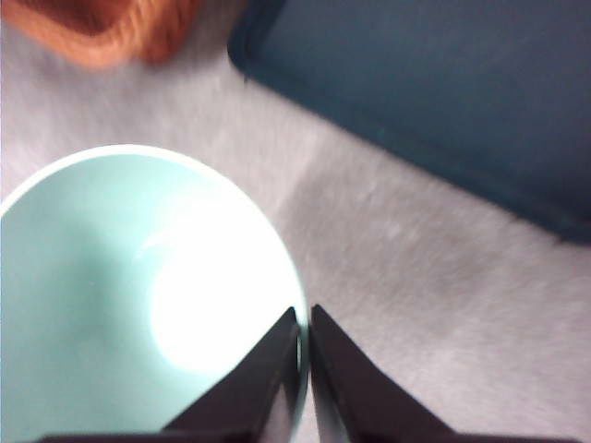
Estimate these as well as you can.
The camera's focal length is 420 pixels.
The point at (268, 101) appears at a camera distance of 11.0 in.
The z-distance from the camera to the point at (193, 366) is 6.7 in.
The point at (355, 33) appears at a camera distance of 10.6 in.
